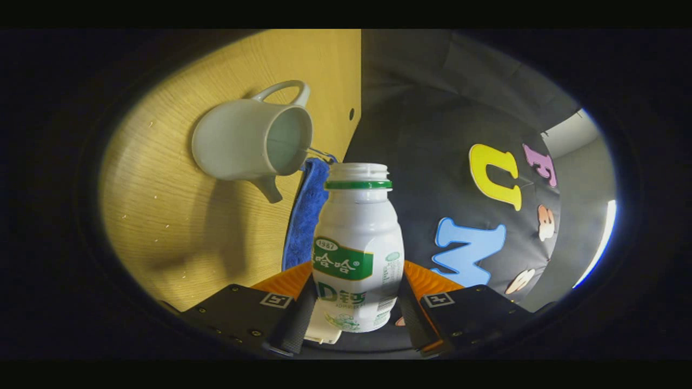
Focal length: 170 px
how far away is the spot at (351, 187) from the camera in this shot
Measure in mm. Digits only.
89
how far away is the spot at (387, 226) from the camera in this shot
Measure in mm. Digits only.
92
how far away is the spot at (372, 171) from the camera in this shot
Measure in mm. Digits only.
91
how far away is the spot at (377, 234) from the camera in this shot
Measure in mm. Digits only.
89
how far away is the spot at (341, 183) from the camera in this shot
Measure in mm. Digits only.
91
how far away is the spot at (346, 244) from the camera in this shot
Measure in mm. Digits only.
88
